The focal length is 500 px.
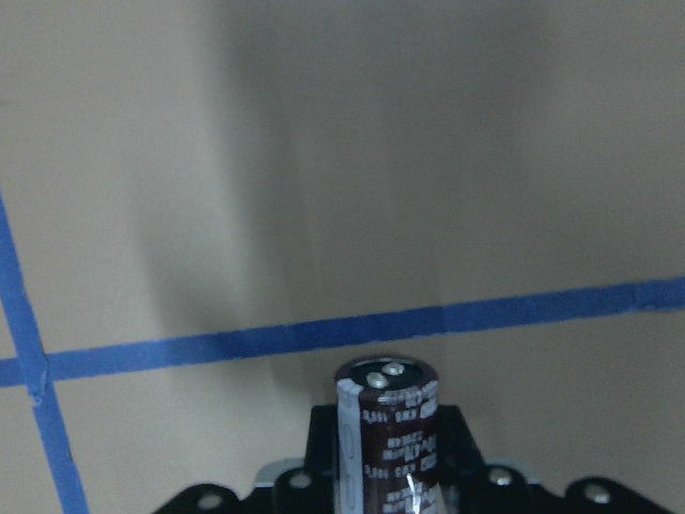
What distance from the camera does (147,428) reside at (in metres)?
0.177

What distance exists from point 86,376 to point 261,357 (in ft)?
0.210

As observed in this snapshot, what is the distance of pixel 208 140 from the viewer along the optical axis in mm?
155

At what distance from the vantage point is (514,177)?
152mm

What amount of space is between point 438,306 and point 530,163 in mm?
53

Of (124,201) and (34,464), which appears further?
(34,464)

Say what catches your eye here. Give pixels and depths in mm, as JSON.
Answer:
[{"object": "capacitor", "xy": [386, 427], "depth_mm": 138}]

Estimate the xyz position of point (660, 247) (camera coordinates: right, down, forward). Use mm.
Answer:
(98, -3, 154)

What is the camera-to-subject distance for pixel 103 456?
0.180m

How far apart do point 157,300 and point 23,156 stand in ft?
0.208

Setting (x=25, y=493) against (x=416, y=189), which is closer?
(x=416, y=189)

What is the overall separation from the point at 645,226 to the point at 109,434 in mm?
195

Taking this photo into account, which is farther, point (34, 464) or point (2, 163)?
point (34, 464)

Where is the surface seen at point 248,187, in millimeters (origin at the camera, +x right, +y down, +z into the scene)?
(-31, -22, 157)

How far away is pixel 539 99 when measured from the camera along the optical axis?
0.147 metres

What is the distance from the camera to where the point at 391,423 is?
13.8 centimetres

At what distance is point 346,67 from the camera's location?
0.148 meters

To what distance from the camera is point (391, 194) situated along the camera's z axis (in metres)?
0.155
